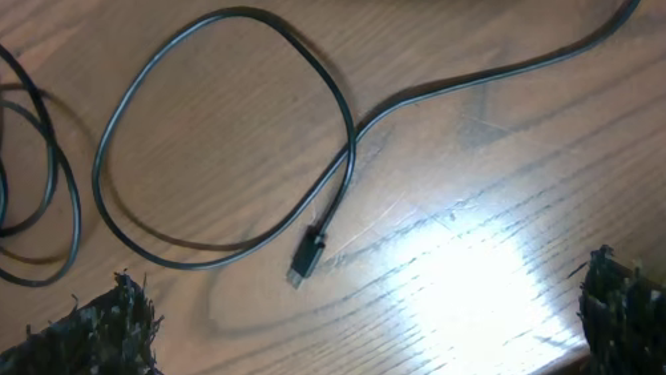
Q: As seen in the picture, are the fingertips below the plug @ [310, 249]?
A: Yes
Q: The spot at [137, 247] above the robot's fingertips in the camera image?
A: Yes
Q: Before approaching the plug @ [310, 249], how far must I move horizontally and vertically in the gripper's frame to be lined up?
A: Left 2.9 cm, then down 10.5 cm
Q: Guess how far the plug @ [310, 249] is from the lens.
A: 28.4 cm
